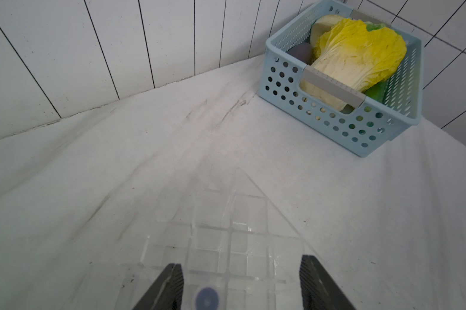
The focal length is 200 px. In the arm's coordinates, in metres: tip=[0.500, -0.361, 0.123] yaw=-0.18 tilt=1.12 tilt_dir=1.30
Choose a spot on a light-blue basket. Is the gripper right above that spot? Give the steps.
Light-blue basket: pixel (377, 122)
Going straight down, the gripper lands at: (210, 291)
Error right in the image: about 0.188 m
Error up in the image: about 0.162 m
Image right, in the arm's axes = (cos(yaw), sin(yaw)) = (cos(-0.18), sin(-0.18)) = (0.984, -0.179)
Image up, in the arm's axes = (-sin(yaw), cos(yaw)) = (0.179, 0.984)
Move = error right * image right + error up * image up = 0.188 * (0.984, -0.179) + 0.162 * (0.179, 0.984) = (0.214, 0.126) m
Target = tip + move = (0.500, -0.361) + (0.214, 0.126) = (0.714, -0.235) m
Length of the move = sqrt(0.214^2 + 0.126^2) = 0.248 m
Lined up (within 0.02 m)? 0.248 >= 0.02, so no
